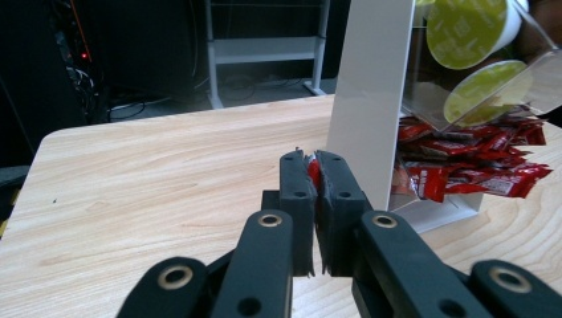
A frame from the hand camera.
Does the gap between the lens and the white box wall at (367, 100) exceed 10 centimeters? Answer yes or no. Yes
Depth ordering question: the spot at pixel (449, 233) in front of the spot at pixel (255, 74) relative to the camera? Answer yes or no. Yes
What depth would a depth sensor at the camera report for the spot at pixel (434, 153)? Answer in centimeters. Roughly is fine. 23 centimeters
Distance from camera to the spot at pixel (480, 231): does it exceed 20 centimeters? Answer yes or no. Yes
